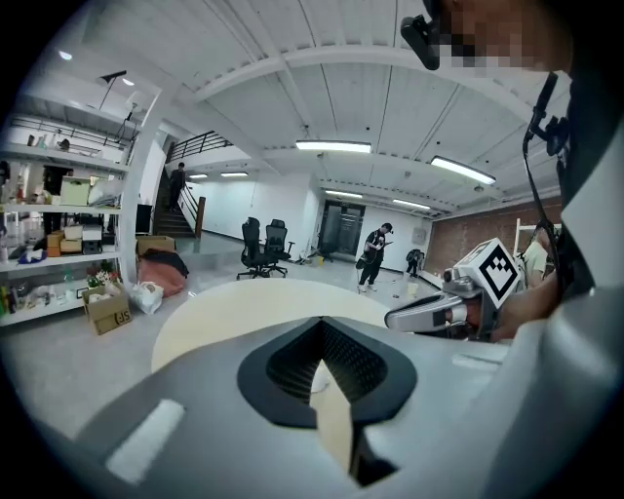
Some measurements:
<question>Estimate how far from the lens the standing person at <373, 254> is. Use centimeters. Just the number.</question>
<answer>312.0</answer>
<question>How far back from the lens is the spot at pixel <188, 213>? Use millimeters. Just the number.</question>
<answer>3977</answer>
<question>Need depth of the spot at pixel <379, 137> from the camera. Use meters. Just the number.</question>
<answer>2.078</answer>
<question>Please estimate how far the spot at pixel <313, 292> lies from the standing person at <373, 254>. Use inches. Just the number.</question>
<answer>102.5</answer>
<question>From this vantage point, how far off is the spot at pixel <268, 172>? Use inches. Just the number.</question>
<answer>165.3</answer>
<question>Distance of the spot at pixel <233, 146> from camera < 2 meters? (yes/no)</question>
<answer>No.</answer>
